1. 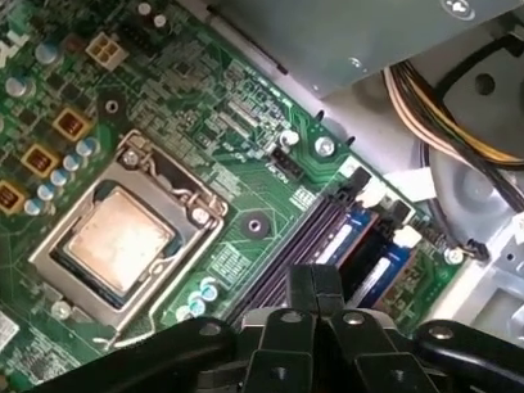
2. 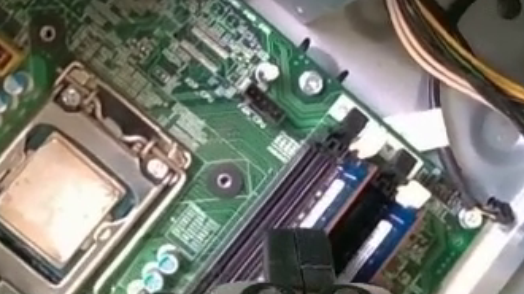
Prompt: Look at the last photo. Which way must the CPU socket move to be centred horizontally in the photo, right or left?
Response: right

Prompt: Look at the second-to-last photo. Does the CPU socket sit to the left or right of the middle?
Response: left

